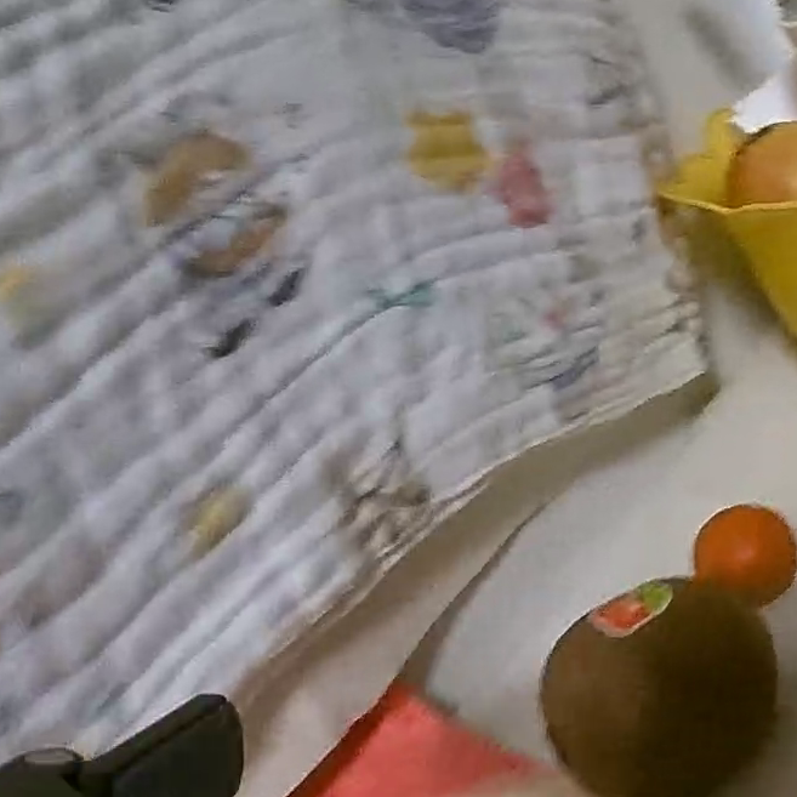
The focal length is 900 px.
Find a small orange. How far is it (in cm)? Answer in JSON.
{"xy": [746, 550], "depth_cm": 27.2}
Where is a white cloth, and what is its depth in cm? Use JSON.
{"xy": [12, 155], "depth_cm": 17.7}
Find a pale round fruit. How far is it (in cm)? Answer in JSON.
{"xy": [795, 164], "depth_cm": 30.3}
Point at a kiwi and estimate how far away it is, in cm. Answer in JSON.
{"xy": [661, 689], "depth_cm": 21.4}
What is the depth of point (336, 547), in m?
0.24
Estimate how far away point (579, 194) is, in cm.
29.6
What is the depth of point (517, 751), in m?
0.27
